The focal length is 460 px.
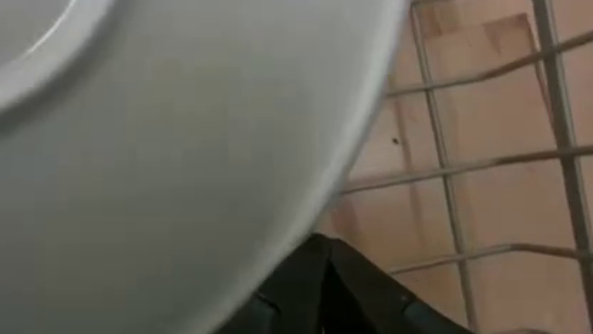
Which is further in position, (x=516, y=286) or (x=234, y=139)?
(x=516, y=286)

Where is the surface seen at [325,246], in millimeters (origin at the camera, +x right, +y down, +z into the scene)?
(6, 17, 98)

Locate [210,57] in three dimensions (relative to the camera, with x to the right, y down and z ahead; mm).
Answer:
(-22, -28, 118)

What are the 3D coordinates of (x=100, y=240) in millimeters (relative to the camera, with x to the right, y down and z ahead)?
(-48, 18, 109)

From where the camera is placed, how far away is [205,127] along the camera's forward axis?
11.5 centimetres

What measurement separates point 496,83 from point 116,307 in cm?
11.9

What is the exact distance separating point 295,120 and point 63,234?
0.063 meters

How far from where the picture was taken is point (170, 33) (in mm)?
120

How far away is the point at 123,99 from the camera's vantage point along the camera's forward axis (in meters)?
0.119

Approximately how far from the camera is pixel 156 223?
0.111 meters

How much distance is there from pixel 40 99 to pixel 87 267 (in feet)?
0.152

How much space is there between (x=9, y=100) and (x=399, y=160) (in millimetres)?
107

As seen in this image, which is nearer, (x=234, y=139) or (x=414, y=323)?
(x=414, y=323)

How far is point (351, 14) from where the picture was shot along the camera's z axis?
0.110 meters

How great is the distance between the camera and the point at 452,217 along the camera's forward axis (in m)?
0.136

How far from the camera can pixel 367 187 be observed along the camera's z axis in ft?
0.441

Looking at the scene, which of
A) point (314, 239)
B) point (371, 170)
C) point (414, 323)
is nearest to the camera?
point (414, 323)

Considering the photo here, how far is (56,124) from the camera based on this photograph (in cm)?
11.8

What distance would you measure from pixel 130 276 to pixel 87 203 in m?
0.022

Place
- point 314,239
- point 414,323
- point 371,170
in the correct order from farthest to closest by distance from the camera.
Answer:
point 371,170
point 314,239
point 414,323

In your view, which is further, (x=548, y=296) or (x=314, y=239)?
(x=548, y=296)

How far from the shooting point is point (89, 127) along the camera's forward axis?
11.7 cm

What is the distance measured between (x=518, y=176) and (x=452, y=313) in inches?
1.75
